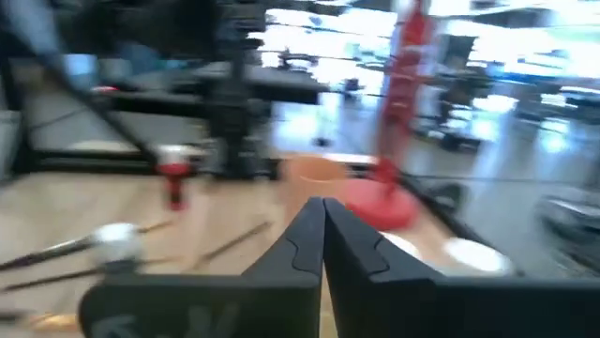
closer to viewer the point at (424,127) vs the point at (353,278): the point at (353,278)
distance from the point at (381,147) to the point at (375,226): 13.0 cm
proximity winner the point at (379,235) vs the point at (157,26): the point at (379,235)
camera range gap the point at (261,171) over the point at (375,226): 11.1 cm
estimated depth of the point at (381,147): 50.7 cm
